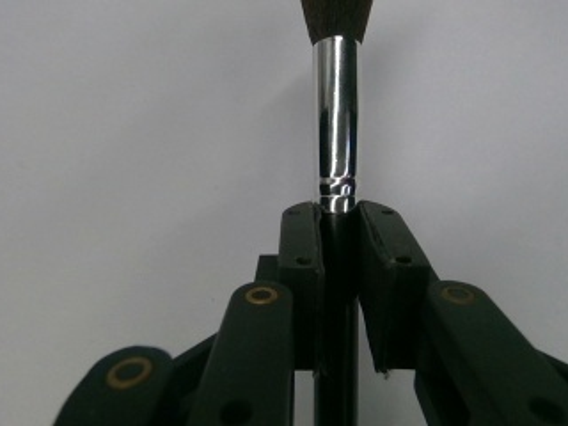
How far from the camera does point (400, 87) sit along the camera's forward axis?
14.4 centimetres

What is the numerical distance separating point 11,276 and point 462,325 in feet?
0.52

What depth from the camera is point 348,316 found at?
0.09 metres

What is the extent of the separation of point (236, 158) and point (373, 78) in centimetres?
6.0

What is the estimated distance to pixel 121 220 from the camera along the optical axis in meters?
0.15

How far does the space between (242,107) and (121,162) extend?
5.2cm

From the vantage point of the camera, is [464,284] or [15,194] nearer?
[464,284]

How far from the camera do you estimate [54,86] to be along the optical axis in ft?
0.53

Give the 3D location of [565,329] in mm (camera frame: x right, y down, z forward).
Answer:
(93, 39, 123)

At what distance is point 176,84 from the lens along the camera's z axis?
0.508ft

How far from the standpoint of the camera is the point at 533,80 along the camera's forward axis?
0.455ft

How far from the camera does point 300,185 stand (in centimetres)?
14.2

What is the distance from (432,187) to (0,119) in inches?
6.83

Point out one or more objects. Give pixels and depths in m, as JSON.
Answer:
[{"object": "brush", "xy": [336, 114], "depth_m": 0.089}]

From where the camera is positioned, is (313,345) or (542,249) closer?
(313,345)

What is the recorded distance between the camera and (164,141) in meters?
0.15

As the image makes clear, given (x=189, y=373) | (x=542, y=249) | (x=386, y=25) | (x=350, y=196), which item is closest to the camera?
(x=189, y=373)

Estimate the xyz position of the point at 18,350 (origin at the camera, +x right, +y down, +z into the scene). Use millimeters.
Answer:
(-97, 50, 144)
